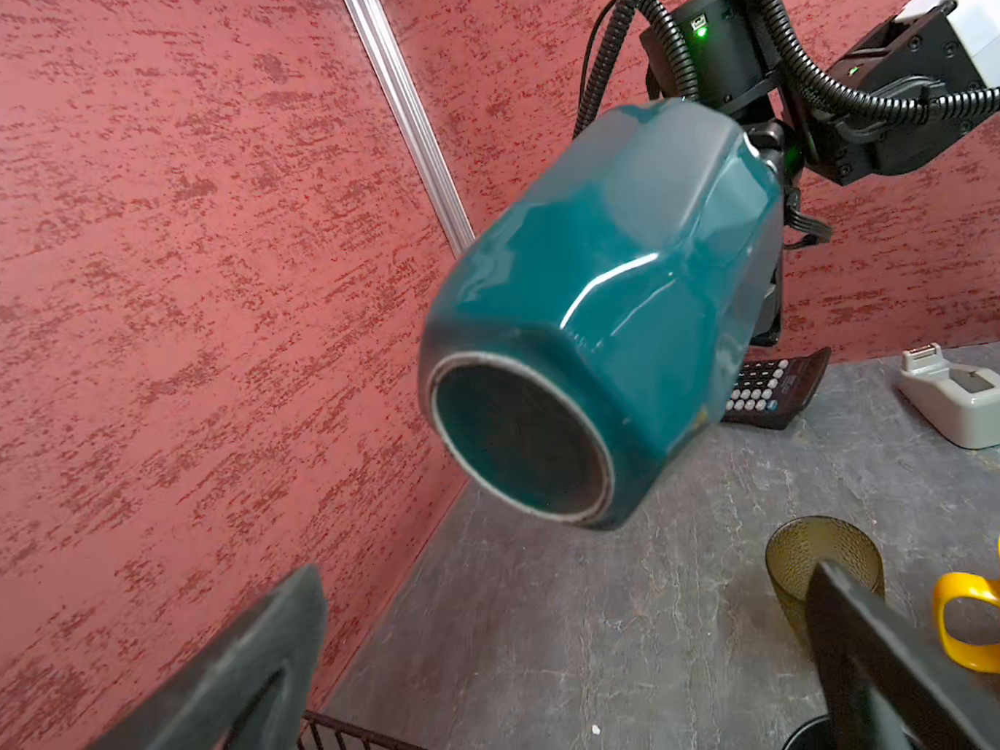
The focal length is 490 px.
Input: To reach the teal mug, how far do I go left or right, up or down, forward or back?
a: right 0.6 cm; up 4.4 cm; forward 2.4 cm
b: right 0.6 cm; down 4.4 cm; forward 2.4 cm
Output: a: right 0.6 cm; up 4.4 cm; forward 2.4 cm
